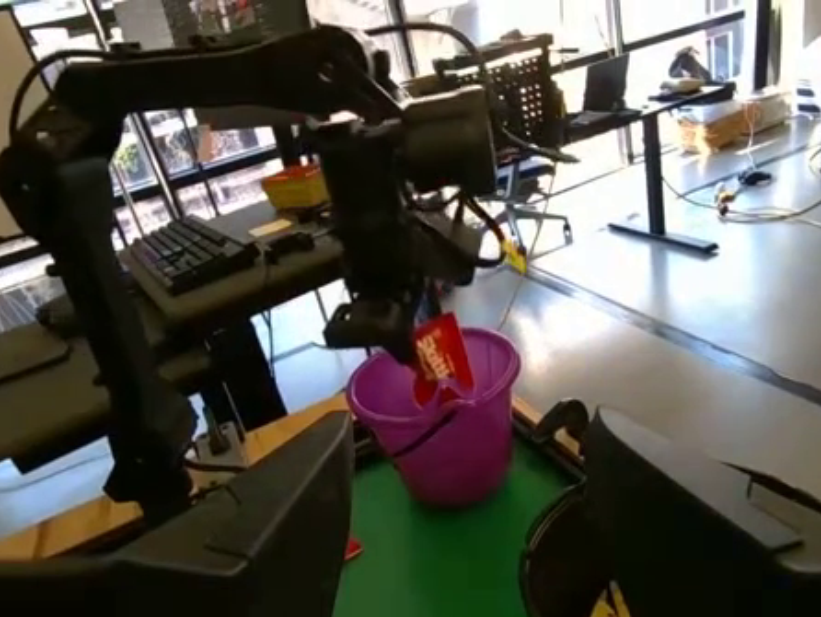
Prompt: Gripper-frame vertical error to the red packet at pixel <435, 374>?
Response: Down 16.5 centimetres

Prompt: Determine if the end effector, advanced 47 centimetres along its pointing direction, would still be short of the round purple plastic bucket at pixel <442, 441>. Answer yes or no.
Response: No

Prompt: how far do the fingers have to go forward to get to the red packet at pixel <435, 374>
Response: 38.3 centimetres

